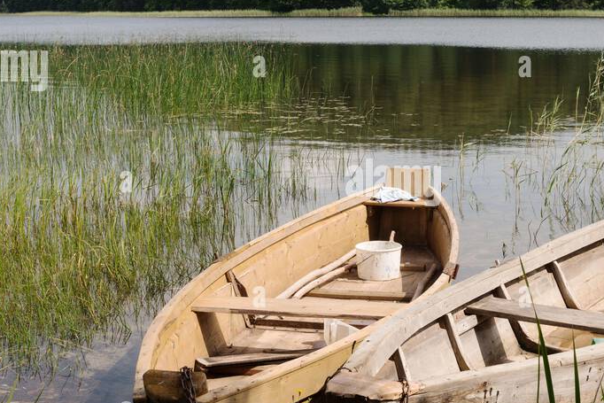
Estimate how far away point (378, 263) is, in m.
6.855
